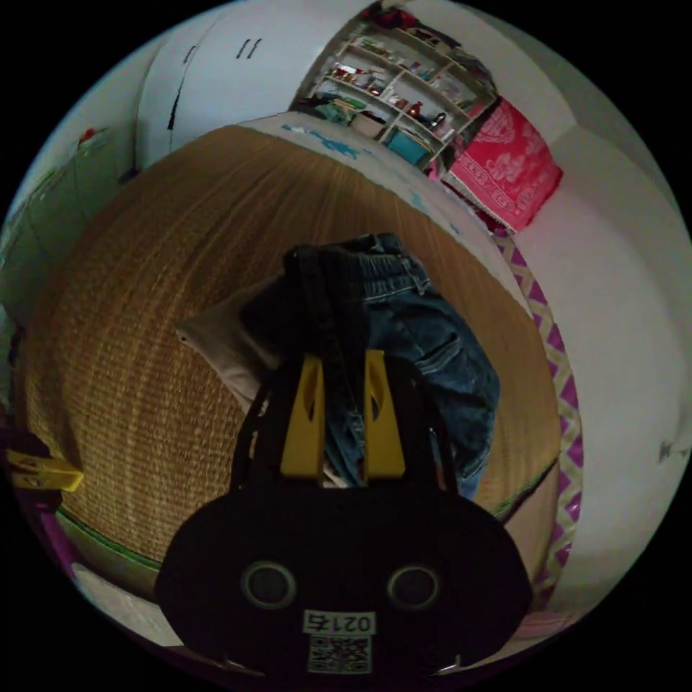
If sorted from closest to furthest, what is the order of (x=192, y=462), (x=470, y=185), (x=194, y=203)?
(x=192, y=462) < (x=194, y=203) < (x=470, y=185)

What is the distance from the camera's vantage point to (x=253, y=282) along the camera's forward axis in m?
0.233

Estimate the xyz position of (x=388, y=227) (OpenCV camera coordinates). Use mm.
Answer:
(103, -316, 464)

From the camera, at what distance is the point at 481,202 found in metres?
1.220

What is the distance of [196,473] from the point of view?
0.468 feet

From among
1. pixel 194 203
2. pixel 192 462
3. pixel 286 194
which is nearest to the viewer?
pixel 192 462

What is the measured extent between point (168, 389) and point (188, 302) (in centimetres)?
9.9

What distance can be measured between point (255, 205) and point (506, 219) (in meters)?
2.040

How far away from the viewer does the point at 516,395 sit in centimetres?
53.5

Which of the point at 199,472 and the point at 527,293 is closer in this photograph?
the point at 199,472

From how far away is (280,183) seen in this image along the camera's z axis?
33.7 centimetres

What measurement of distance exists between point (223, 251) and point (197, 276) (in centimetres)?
5.3

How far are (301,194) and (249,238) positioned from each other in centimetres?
19.7

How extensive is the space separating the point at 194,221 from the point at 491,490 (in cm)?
76.3

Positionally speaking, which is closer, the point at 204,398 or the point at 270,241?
the point at 204,398

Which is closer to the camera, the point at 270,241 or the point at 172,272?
the point at 172,272

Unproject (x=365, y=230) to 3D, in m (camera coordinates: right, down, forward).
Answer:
(0.038, -0.263, 0.402)

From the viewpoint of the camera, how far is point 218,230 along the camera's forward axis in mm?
235

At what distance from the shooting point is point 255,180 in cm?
30.7

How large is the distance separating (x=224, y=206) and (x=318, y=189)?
0.766 feet

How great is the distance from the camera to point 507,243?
1.399m

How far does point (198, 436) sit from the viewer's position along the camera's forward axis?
0.157 m

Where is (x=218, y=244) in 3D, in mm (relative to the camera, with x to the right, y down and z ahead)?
(-179, -149, 229)
